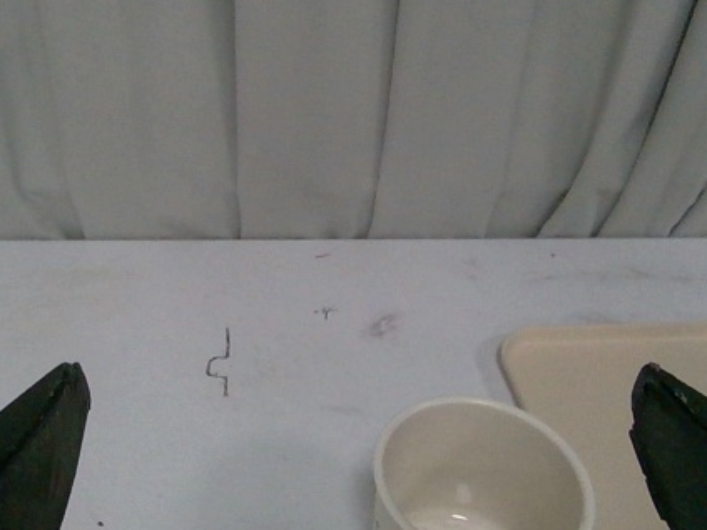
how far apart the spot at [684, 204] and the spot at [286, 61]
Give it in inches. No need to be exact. Estimated: 15 in.
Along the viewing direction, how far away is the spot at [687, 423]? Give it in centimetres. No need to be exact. Around 9 cm.
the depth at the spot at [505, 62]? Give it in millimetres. 518 mm.
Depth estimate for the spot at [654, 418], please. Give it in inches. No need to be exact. Somewhere near 4 in.
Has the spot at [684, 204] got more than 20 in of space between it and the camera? Yes
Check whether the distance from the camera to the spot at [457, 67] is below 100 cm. Yes
